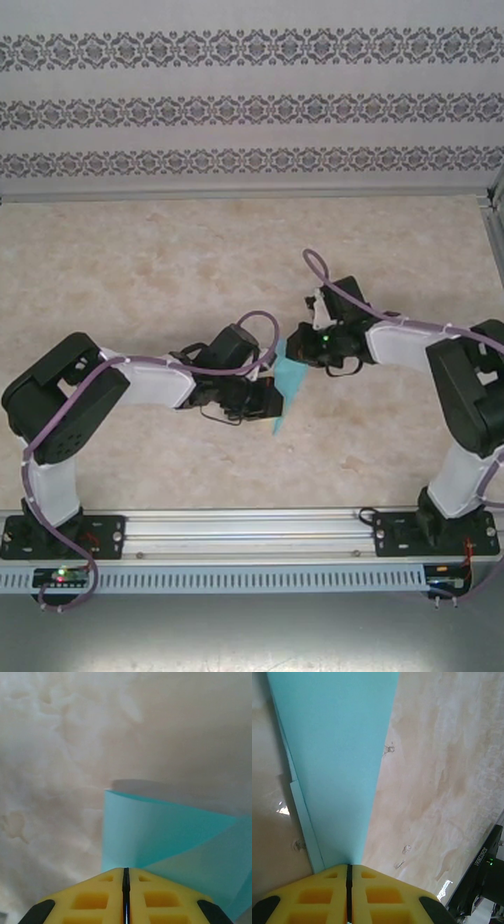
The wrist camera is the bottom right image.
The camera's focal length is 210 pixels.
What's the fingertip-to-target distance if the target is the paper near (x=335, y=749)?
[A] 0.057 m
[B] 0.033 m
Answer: [A] 0.057 m
